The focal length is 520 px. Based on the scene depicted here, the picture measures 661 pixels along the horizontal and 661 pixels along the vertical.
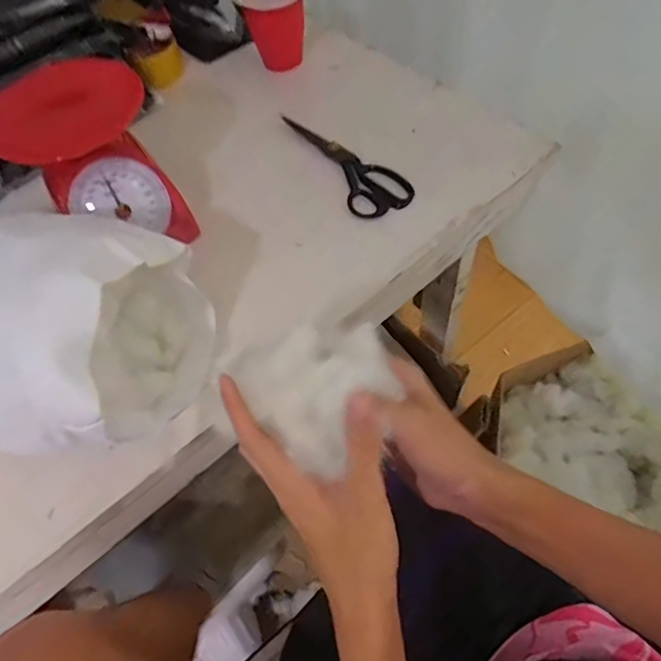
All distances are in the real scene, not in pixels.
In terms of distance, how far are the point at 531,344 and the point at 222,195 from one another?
960 mm

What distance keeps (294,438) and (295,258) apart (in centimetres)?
34.0

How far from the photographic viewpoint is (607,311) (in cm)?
87.2

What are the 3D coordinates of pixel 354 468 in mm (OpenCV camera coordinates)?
(13, 75, 282)

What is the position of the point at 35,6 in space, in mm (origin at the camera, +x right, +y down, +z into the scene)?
(-366, -402, 640)

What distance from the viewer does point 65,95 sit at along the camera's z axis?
54.7 centimetres

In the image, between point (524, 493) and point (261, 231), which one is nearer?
point (524, 493)

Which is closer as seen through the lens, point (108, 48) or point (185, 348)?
point (185, 348)

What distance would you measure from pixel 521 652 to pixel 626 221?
57.4cm

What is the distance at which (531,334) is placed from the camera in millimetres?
1341

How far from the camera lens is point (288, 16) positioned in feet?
2.529

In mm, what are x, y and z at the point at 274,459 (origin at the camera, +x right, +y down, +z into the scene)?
(-34, 77, 310)

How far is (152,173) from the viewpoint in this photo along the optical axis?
1.979 ft

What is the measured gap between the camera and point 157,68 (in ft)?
2.635

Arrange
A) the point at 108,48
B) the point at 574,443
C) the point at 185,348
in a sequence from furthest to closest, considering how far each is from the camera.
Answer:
the point at 574,443 > the point at 108,48 > the point at 185,348

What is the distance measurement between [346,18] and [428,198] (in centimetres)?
76.7

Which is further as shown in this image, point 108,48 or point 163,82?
point 163,82

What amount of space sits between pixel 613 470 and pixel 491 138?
59.8 cm

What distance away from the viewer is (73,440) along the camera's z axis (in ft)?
1.355

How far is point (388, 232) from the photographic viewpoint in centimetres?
61.9

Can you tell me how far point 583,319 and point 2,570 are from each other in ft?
2.987

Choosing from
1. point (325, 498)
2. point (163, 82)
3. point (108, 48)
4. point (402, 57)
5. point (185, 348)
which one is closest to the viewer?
point (325, 498)

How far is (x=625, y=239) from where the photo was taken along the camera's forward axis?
0.746 meters
